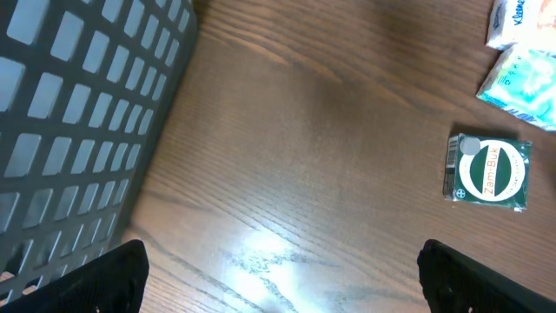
1. please estimate depth for the spot at (472, 27)
28.7 cm
2. For this image, determine the depth of the spot at (303, 117).
30.5 cm
3. Range to the spot at (284, 253)?
30.0 cm
4. How far does the camera sit from the spot at (381, 283)?
28.6 cm
